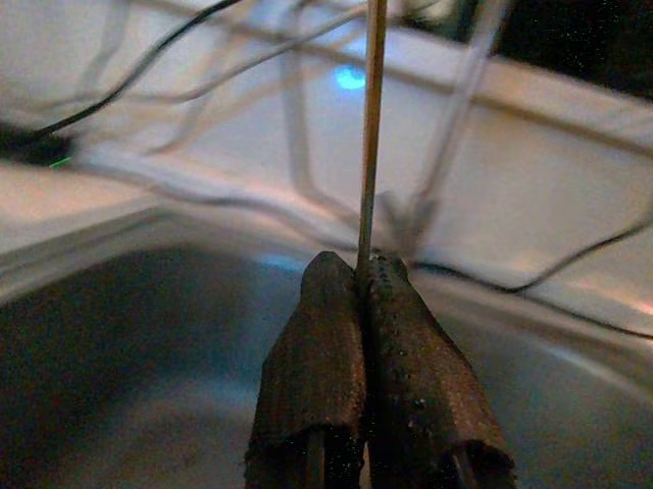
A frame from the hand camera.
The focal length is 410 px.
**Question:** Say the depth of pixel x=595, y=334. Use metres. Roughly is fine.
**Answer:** around 0.45 m

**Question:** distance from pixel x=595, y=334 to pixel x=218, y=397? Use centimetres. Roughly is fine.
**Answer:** around 42 cm

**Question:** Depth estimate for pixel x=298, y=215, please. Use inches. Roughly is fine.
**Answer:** around 20 in

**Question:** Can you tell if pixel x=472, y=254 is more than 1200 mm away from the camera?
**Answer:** no

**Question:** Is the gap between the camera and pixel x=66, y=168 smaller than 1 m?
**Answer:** yes

